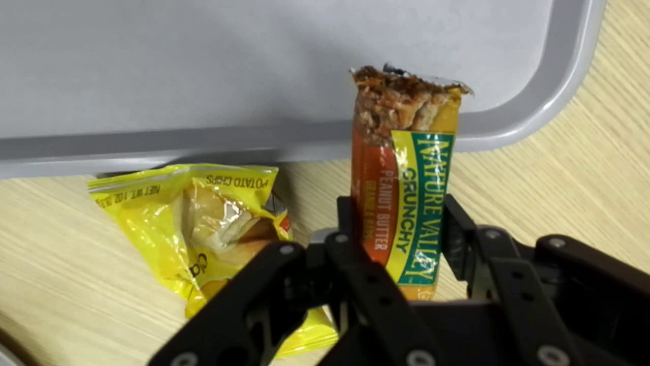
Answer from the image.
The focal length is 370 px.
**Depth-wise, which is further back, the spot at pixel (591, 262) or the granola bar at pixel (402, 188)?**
The granola bar at pixel (402, 188)

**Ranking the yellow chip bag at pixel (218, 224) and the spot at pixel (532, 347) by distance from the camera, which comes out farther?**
The yellow chip bag at pixel (218, 224)

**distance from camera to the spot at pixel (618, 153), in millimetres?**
252 mm

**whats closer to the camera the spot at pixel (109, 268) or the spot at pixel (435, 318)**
The spot at pixel (435, 318)

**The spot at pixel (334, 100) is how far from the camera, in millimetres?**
225 mm

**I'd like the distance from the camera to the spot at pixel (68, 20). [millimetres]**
201 mm

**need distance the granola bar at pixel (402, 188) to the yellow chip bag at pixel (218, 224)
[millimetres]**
117 mm

